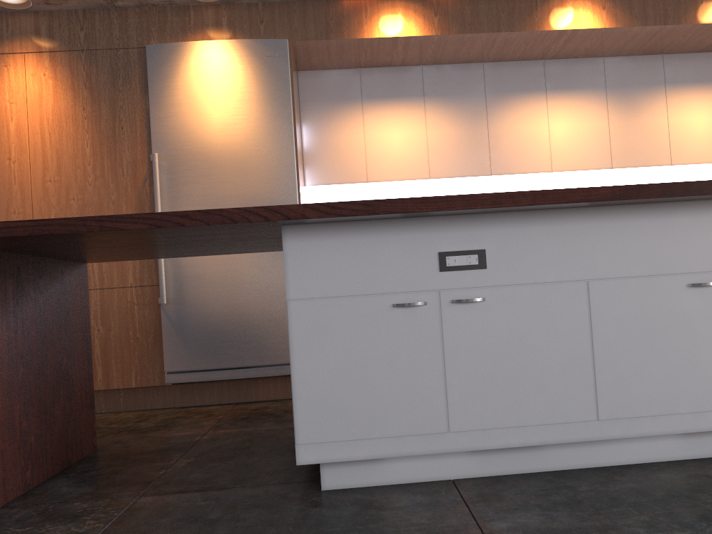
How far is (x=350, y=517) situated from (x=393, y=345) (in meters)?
0.56

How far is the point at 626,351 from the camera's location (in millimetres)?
2124

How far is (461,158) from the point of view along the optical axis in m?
4.81

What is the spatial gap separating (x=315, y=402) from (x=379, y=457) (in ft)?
0.94

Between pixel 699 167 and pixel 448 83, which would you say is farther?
pixel 699 167

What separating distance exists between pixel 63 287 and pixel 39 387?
49cm

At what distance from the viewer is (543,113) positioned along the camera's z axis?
4858mm

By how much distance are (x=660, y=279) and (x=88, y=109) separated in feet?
12.2

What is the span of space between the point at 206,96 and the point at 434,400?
293 centimetres

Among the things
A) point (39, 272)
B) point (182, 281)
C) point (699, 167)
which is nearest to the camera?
point (39, 272)

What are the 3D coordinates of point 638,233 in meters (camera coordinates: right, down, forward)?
(0.89, -0.16, 2.14)

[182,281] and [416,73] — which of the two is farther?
[416,73]

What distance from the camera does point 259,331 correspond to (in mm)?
4078

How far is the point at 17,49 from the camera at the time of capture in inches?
162

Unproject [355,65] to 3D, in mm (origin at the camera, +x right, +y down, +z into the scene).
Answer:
(-205, -1650, 4715)

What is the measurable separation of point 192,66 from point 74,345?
215 cm

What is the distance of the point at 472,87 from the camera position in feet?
15.9

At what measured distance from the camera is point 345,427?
6.76 ft

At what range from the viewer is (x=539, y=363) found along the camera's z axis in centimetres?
211

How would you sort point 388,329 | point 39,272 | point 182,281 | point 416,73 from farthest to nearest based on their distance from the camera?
point 416,73
point 182,281
point 39,272
point 388,329

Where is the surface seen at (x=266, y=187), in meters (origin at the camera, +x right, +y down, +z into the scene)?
(-0.77, -0.62, 4.12)

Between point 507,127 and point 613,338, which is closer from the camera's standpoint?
point 613,338

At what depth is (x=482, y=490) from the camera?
2.00m
